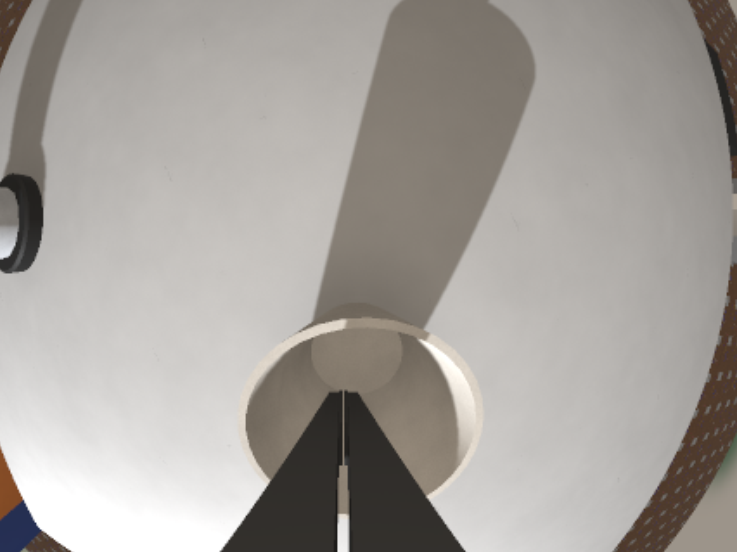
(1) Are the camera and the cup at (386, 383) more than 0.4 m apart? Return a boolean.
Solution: False
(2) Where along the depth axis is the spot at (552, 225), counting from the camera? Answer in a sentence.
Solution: It's about 0.189 m away.
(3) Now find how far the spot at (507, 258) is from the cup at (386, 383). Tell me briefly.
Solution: Roughly 0.107 m in a straight line.
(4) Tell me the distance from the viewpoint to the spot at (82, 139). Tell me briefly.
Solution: Depth: 0.161 m.
